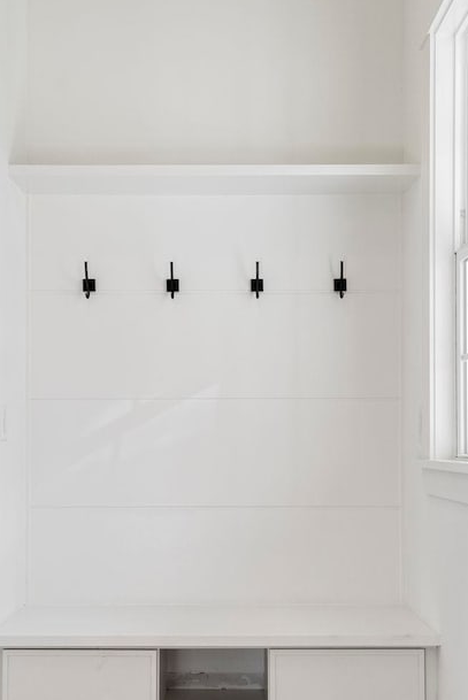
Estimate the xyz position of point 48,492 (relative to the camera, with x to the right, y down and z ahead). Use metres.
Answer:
(-0.69, 0.53, 3.27)

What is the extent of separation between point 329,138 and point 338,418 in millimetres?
1067

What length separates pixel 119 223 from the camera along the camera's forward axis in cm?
336

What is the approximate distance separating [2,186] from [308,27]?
133 cm

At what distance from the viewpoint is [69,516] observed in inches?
128

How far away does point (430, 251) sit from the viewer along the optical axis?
2912mm

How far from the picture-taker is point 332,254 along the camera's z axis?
338 cm

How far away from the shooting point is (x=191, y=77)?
11.3 ft

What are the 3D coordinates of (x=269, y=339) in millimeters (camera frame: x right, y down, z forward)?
(134, -37, 3351)

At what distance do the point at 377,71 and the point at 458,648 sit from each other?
2136mm

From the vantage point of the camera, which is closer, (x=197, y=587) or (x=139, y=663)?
(x=139, y=663)

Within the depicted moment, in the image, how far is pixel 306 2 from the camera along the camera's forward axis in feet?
11.4

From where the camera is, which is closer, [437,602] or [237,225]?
[437,602]

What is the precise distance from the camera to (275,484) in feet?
10.8

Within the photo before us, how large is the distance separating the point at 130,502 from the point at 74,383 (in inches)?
19.5

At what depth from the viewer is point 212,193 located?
11.0ft

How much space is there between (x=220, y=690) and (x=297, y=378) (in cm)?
121

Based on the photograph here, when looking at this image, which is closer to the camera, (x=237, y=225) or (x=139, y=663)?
(x=139, y=663)

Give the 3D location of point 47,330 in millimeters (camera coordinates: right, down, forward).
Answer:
(-700, -72, 3324)

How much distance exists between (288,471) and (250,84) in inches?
58.2

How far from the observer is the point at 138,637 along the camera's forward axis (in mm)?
2736
